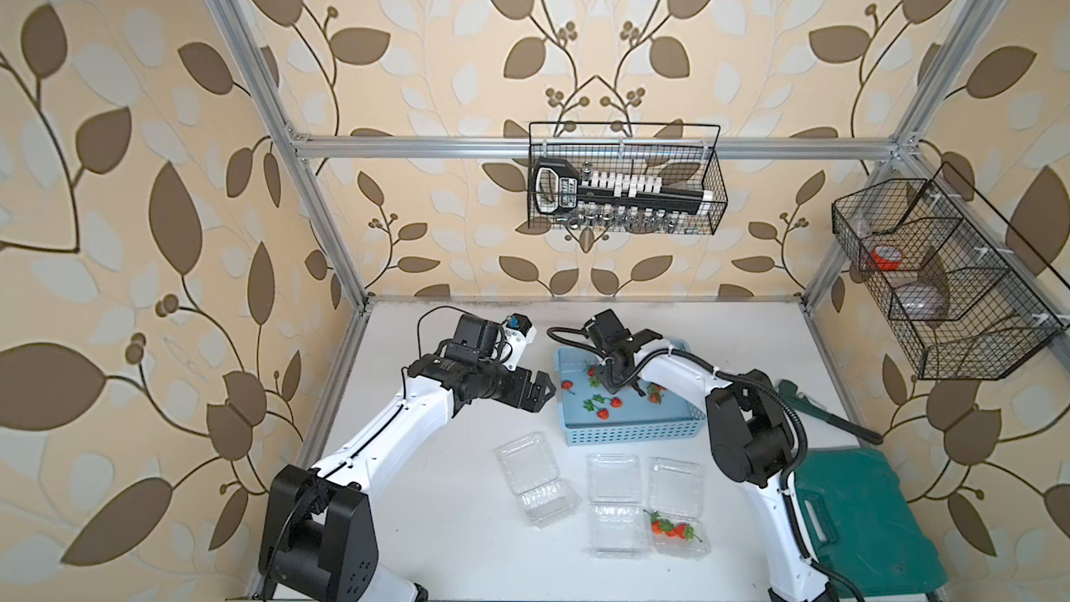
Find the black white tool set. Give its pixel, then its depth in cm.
(584, 198), 87.7 cm
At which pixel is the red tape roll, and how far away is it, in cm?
(883, 258), 82.9 cm
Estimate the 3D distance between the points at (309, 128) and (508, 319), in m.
0.591
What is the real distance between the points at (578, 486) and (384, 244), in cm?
73.4
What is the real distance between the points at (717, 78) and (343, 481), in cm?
88.9
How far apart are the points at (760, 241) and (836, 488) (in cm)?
57.9
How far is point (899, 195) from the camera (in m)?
0.954
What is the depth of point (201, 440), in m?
0.746
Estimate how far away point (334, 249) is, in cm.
114.8
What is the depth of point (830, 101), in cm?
88.3
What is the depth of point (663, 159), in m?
0.947
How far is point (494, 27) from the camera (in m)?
0.796
